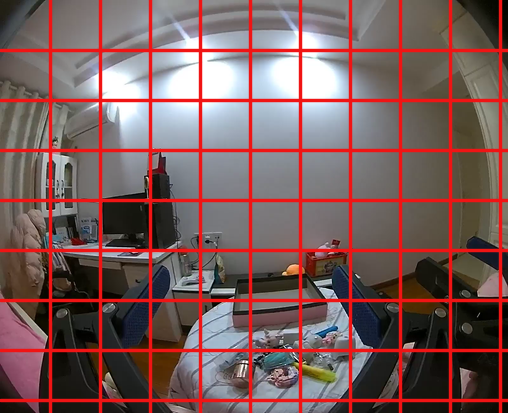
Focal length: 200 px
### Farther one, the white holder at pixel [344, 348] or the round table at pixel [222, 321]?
For the white holder at pixel [344, 348] versus the round table at pixel [222, 321], the deeper object is the round table.

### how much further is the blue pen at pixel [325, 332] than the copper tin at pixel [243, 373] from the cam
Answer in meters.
Taking the copper tin at pixel [243, 373] as the reference, the blue pen at pixel [325, 332] is farther away by 0.13 meters.

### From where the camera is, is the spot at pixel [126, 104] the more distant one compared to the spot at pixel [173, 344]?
Yep

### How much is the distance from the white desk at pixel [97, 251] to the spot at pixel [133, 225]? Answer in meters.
The spot at pixel [133, 225] lies at a distance from the white desk at pixel [97, 251] of about 0.41 meters.

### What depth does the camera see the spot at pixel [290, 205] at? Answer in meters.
Along the camera's viewing axis, the spot at pixel [290, 205] is 1.66 meters out.

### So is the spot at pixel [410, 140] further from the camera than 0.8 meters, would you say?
Yep

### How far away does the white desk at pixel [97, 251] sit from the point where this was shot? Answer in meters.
In this image, the depth of the white desk at pixel [97, 251] is roughly 1.28 meters.

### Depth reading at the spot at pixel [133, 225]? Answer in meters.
In this image, the depth of the spot at pixel [133, 225] is roughly 1.50 meters.

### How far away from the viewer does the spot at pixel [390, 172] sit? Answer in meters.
In this image, the depth of the spot at pixel [390, 172] is roughly 1.63 meters.

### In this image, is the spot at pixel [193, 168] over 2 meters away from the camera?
Nope

